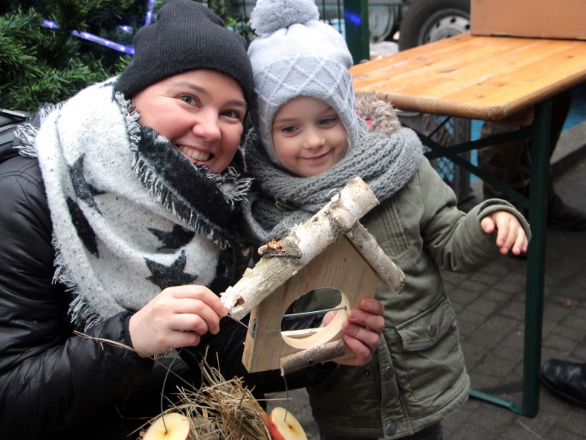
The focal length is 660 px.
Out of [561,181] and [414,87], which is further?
[561,181]

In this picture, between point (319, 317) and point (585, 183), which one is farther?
point (585, 183)

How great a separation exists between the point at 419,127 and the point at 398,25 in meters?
5.62

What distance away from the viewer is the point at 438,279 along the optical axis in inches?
82.7

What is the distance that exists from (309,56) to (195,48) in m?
0.38

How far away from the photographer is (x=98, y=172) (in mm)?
1650

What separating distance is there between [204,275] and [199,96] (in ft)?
1.58

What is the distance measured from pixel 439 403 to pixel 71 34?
5.83 ft

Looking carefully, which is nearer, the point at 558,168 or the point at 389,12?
the point at 558,168

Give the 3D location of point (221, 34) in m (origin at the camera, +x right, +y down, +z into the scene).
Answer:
(-0.19, -0.49, 1.74)

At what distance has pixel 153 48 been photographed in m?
1.70

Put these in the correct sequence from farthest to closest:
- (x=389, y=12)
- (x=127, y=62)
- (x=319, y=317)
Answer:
(x=389, y=12) → (x=127, y=62) → (x=319, y=317)

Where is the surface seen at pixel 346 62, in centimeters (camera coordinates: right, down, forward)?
(16, -48, 203)

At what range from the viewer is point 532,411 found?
3.16m

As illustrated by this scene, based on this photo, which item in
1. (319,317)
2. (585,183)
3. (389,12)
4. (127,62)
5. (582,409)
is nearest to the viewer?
(319,317)

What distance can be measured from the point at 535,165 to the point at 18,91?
6.46 ft

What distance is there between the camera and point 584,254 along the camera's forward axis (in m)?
4.62

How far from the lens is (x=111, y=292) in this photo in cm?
170

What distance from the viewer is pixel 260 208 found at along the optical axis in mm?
2040

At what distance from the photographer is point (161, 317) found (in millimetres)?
1383

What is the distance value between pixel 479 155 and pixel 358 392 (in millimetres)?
3087

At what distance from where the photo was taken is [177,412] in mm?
1469

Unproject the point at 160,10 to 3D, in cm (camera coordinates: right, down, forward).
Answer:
(-36, -57, 182)
